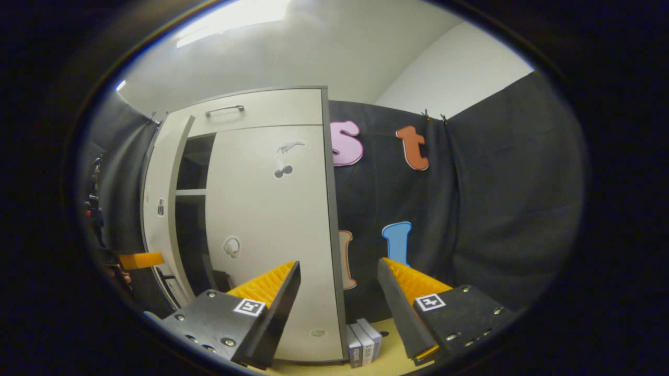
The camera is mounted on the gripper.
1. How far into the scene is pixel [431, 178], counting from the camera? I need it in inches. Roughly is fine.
28
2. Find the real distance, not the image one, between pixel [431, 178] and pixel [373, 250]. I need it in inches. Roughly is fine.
18
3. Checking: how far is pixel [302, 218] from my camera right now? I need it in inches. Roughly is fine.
11
